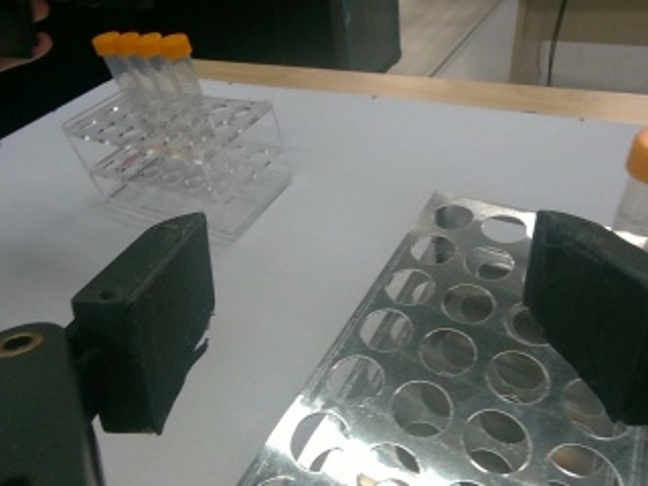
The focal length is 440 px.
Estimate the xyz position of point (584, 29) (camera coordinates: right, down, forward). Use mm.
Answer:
(782, -642, 1286)

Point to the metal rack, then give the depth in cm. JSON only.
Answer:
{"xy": [476, 406], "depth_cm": 13.6}

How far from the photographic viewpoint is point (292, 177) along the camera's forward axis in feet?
1.254

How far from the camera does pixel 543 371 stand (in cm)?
14.0

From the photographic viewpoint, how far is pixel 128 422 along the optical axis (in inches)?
2.91

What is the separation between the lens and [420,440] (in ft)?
0.432

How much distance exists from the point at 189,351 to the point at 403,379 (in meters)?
0.083

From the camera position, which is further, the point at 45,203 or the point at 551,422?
the point at 45,203

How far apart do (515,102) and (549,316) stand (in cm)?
42.8

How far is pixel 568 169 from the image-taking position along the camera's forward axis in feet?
1.086

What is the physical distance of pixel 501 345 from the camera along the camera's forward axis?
0.150m

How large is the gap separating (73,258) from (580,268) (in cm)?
35.6

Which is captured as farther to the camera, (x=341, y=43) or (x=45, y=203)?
(x=341, y=43)

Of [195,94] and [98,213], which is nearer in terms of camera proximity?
[195,94]

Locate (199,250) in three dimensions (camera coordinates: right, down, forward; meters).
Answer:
(-0.026, 0.001, 0.093)

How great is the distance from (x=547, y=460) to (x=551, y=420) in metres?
0.012

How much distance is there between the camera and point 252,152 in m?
0.345

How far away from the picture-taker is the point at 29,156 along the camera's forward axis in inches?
19.32
